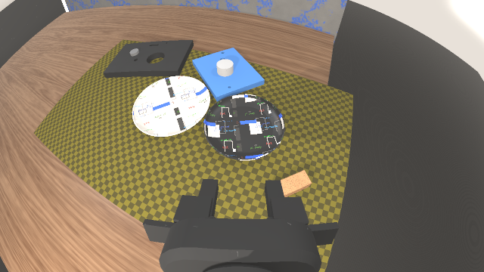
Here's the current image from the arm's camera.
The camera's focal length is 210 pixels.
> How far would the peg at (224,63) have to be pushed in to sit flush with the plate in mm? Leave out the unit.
20
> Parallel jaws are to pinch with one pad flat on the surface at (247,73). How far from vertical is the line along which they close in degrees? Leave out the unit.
0
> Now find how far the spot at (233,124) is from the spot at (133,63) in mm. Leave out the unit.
309
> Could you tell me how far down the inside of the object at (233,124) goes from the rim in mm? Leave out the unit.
13
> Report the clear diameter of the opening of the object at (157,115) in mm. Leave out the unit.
152
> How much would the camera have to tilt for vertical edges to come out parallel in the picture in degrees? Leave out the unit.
56
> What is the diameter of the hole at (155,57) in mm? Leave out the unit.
47
